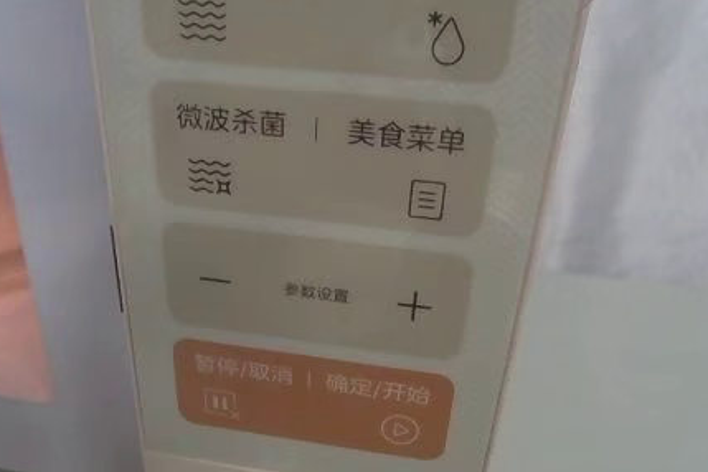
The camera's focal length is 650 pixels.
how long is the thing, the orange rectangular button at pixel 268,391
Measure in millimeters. 59mm or so.
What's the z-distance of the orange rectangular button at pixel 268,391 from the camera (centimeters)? Roughly 14cm from the viewpoint.
